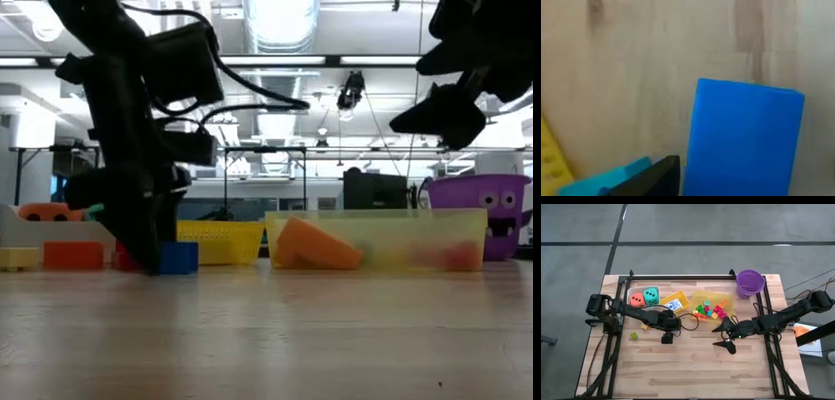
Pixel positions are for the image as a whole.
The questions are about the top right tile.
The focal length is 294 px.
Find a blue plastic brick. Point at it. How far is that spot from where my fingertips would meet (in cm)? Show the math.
Where the fingertips would meet: at (759, 165), depth ≈ 11.0 cm
Blue plastic brick: at (743, 161), depth ≈ 8.6 cm
Ahead = object depth − fingertip depth = 8.6 − 11.0 = -2.4 cm
Right of the fingertips ≈ -0.7 cm
Down from the fingertips ≈ -0.5 cm
Straight-line distance = √(ahead² + right² + down²) = √((-2.4)² + (-0.7)² + (-0.5)²) = 2.5 cm
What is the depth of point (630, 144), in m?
0.128
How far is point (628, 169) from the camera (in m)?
0.113
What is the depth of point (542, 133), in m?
0.128
